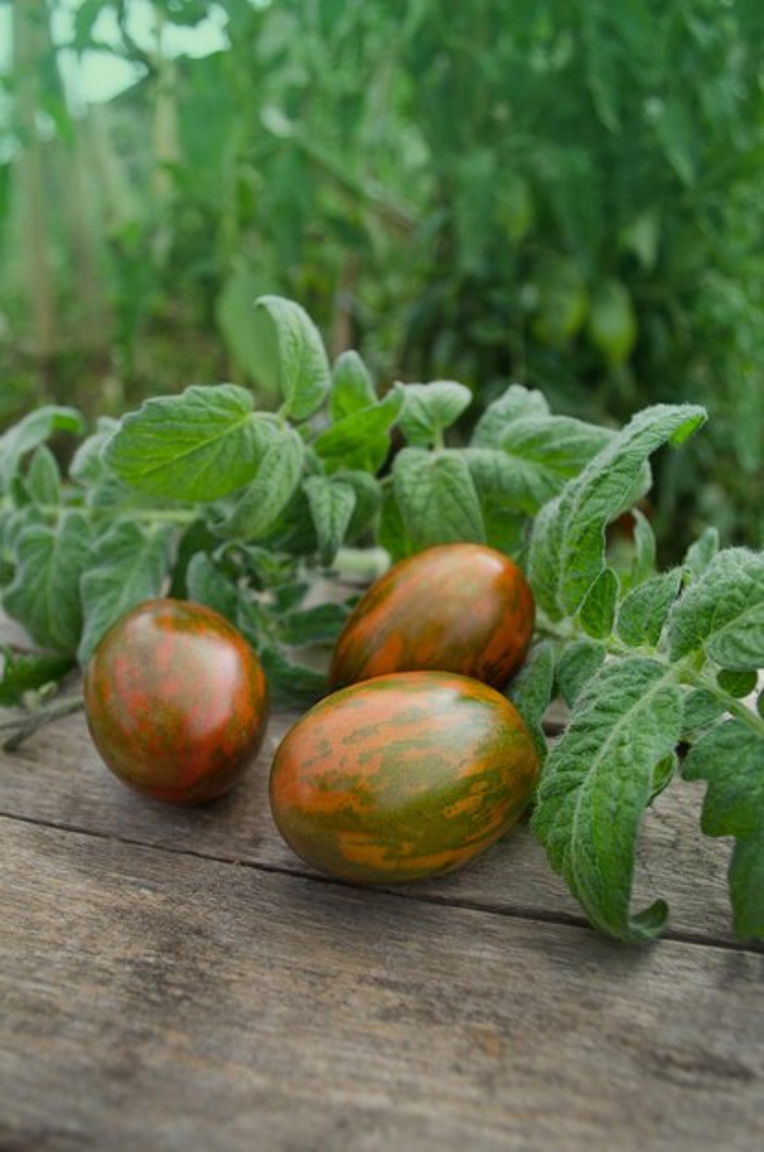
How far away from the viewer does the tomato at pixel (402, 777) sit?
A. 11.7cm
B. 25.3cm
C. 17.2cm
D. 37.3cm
D.
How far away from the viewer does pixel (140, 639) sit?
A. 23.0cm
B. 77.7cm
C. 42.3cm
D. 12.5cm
C.
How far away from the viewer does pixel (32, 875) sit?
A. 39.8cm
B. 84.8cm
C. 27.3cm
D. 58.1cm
A.
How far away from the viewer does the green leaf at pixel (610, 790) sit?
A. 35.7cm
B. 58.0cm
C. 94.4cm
A.
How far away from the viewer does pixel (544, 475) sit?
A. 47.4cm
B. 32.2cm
A.
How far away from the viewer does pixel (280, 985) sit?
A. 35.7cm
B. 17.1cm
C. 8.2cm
A.
